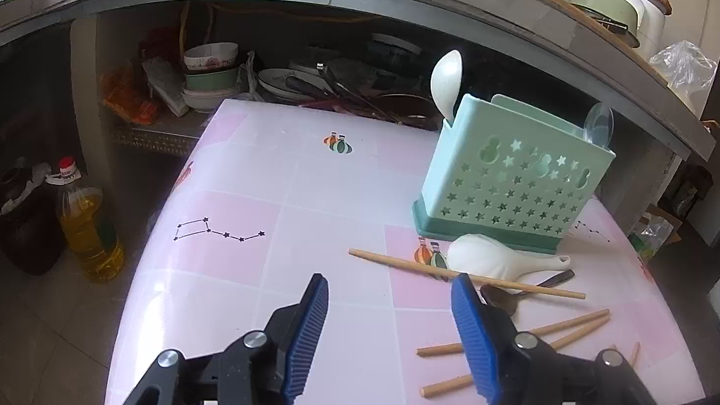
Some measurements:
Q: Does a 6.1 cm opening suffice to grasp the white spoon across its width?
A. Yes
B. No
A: A
